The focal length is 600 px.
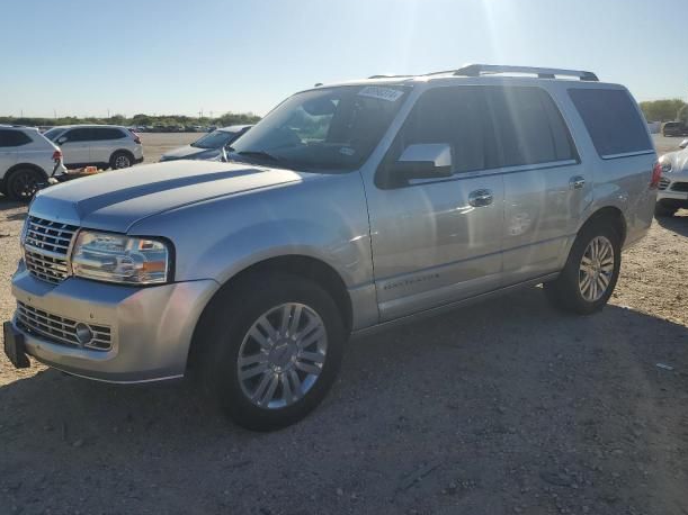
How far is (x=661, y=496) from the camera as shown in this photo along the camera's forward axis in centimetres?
276

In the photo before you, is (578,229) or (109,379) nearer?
(109,379)

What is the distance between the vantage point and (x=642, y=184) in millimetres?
5302

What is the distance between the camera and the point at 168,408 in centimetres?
355

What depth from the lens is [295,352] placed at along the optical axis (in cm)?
329

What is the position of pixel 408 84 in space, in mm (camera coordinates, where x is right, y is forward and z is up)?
(420, 3908, 1131)

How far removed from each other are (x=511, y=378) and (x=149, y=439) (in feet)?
7.58

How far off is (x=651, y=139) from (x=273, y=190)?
3.98 metres

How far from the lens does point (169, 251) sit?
9.15 ft

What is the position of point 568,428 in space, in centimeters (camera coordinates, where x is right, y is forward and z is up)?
(125, 336, -96)

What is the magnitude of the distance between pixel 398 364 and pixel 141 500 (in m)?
2.00

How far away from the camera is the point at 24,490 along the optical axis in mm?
2775

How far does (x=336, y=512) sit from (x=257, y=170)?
1960 mm

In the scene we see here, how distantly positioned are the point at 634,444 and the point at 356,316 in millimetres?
1646

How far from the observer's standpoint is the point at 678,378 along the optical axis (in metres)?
4.02

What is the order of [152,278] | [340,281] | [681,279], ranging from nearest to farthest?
[152,278]
[340,281]
[681,279]

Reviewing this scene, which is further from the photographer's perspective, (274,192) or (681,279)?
(681,279)

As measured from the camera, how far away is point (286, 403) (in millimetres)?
3302

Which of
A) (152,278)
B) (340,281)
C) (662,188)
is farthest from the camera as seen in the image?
(662,188)

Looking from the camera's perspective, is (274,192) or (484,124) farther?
(484,124)

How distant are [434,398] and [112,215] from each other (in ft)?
7.09

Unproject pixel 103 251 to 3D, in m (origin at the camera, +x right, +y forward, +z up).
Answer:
(-1.14, 2.83, 0.03)

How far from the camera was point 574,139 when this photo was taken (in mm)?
4785
